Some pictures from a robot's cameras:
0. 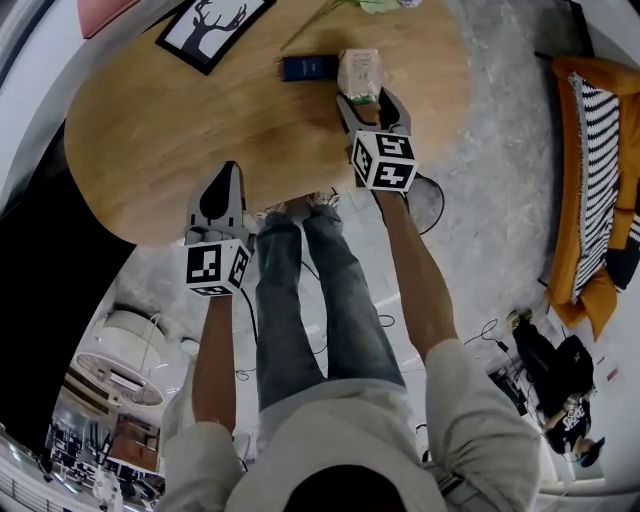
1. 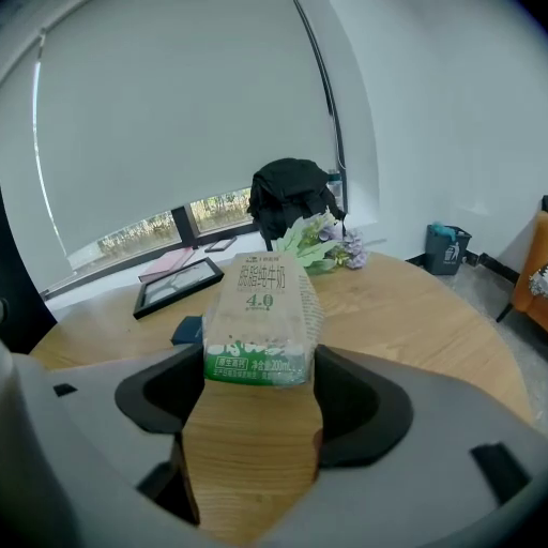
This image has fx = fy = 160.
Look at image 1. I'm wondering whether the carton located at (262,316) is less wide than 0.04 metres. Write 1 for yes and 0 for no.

0

